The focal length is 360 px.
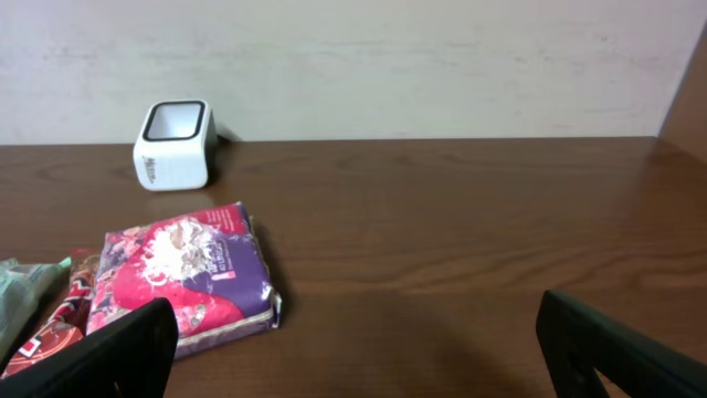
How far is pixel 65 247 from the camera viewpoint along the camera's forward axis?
1.239 feet

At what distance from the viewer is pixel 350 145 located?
59.1 centimetres

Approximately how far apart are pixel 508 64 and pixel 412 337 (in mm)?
465

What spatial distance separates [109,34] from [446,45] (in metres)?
0.503

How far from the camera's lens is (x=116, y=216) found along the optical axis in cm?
42.7

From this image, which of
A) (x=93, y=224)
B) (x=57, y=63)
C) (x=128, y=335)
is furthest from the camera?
(x=57, y=63)

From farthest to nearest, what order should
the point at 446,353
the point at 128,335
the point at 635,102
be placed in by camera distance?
the point at 635,102 > the point at 446,353 > the point at 128,335

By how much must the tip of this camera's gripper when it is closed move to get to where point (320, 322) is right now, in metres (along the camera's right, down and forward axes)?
(-0.024, 0.067, 0.197)

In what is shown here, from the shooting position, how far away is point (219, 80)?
56.2 centimetres

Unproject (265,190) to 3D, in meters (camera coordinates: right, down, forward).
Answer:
(-0.111, -0.009, 0.473)

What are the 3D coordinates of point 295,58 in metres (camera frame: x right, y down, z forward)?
(-0.084, -0.213, 0.547)

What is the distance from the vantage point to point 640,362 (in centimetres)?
6.1

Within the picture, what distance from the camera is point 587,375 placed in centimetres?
8.0

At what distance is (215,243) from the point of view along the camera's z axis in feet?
0.941

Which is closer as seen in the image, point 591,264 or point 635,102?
point 591,264

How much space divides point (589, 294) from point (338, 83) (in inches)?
17.08

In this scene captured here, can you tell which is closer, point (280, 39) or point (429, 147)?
point (280, 39)

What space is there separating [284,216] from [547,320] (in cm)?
35.5

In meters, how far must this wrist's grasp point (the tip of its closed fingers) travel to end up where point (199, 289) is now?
0.187

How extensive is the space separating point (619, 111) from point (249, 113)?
0.617 meters

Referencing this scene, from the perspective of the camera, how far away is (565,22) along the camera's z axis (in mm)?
526

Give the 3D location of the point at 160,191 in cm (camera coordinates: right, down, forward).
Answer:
(-25.1, -0.8, 47.4)

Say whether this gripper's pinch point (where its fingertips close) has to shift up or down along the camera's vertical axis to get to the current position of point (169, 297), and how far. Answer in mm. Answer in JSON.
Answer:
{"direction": "down", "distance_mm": 32}

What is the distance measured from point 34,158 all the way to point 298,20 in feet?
1.549

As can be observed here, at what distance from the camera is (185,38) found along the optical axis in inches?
20.86

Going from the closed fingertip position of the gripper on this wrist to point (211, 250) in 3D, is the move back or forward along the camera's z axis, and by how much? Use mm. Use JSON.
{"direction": "forward", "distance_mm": 184}

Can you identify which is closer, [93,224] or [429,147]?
[93,224]
